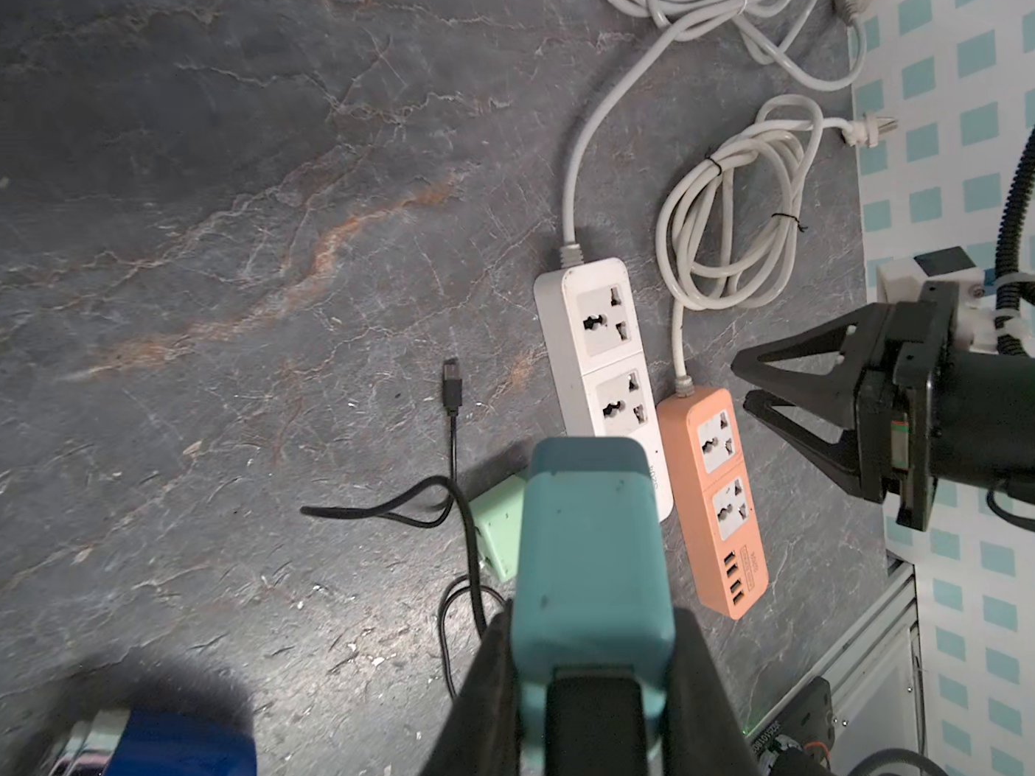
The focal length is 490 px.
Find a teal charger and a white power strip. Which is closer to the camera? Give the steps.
Teal charger: at (591, 622), depth: about 7.4 cm
White power strip: at (586, 294), depth: about 27.8 cm
Depths: 7.4 < 27.8
Closer to the camera: teal charger
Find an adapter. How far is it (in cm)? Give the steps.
Position in the image: (709, 478)
Edge pixels: (691, 393), (738, 618)
Size in the image = sqrt((738 - 691)^2 + (618 - 393)^2) = 230 px
Real size: about 16.1 cm
Depth = focal length * real size / size in the image = 490 * 16.1 / 230 = 34.3 cm
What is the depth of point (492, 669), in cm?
7.1
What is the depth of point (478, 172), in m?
0.271
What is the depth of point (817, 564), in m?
0.478
